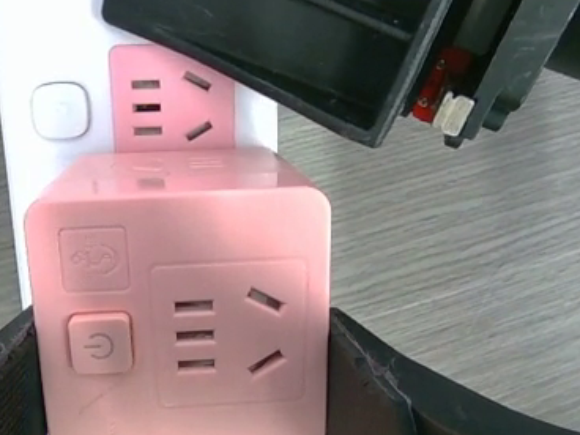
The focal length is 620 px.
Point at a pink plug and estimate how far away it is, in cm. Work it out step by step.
Pixel: (182, 300)
Opposite edges: (35, 314), (328, 297)
Apparent span = √((328 − 35)² + (314 − 297)²) = 293 px
True span ≈ 5.7 cm
Depth = focal length × true span ÷ apparent span = 620 × 5.7 ÷ 293 = 12.1 cm
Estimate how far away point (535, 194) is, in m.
0.267
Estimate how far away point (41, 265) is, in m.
0.118
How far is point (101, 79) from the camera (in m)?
0.166
